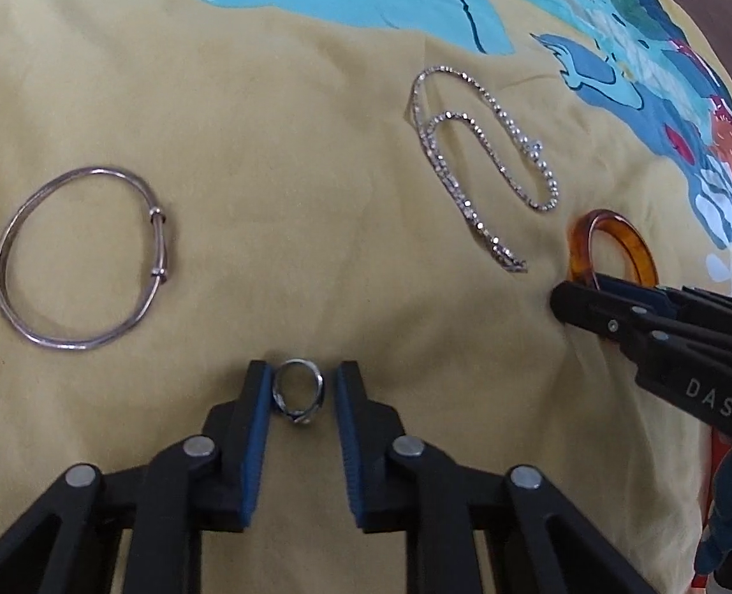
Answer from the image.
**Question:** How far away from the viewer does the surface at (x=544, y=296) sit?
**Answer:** about 15.5 centimetres

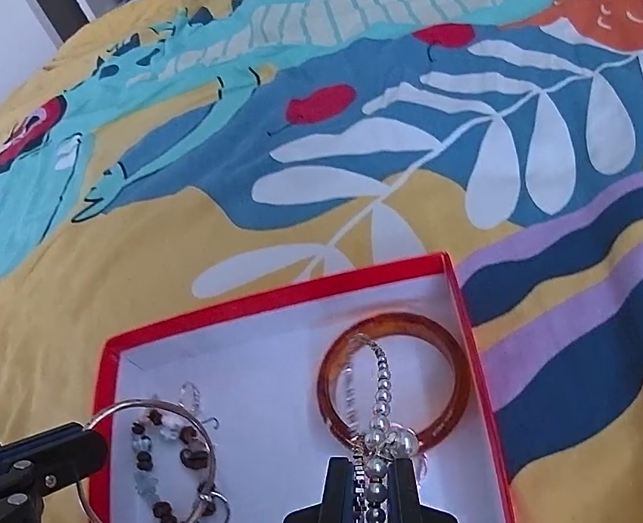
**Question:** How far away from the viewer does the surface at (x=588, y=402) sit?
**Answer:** about 18.5 centimetres

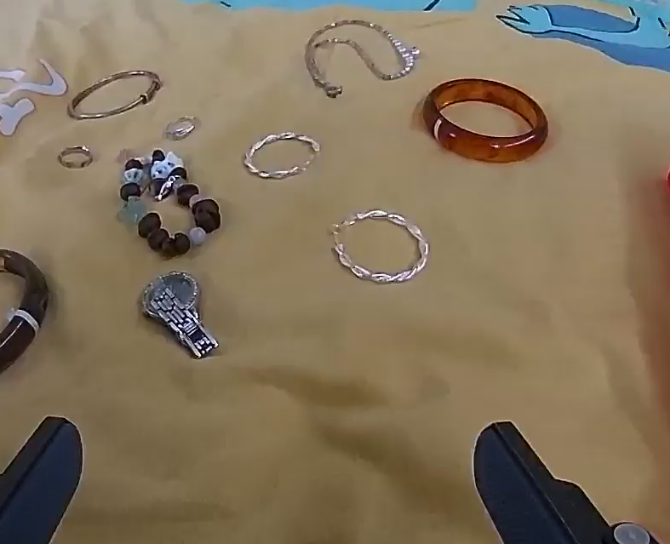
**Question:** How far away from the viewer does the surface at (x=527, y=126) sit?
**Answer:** about 28.5 centimetres

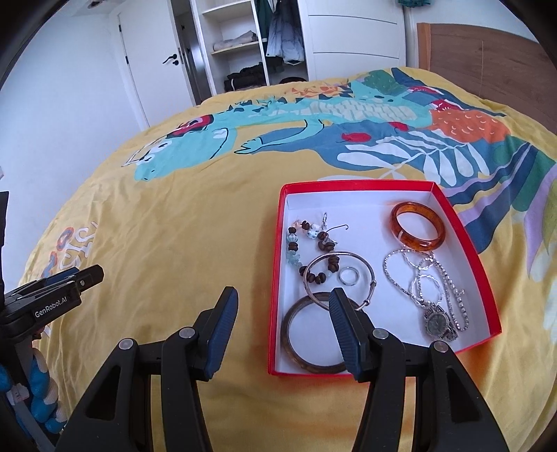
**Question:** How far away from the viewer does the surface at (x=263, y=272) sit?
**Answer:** about 21.9 centimetres

